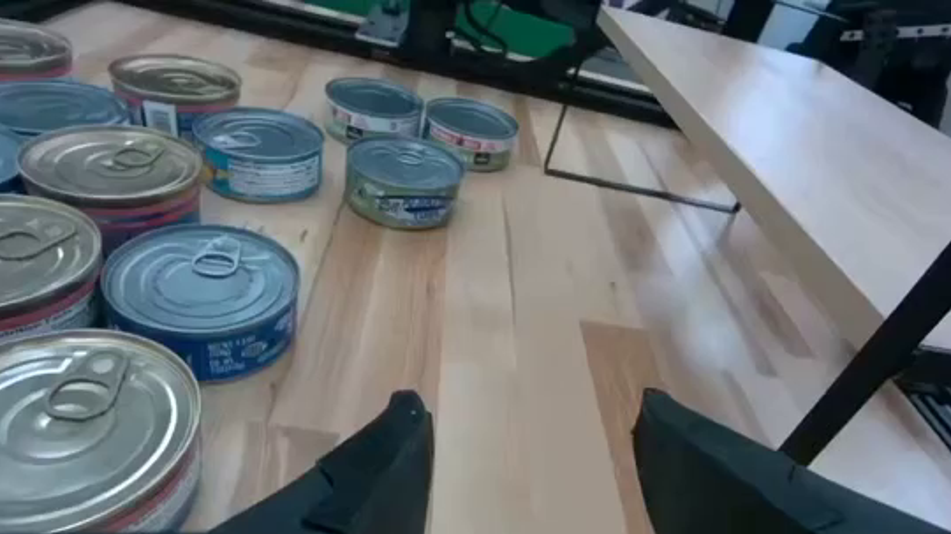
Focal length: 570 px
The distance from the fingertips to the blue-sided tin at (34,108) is forty-one centimetres.
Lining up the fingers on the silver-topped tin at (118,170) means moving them twenty-one centimetres left and three centimetres up.
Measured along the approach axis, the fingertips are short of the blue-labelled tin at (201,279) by seventeen centimetres.
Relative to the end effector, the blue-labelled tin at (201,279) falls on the left.
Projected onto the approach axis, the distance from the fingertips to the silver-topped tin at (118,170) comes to twenty-two centimetres.
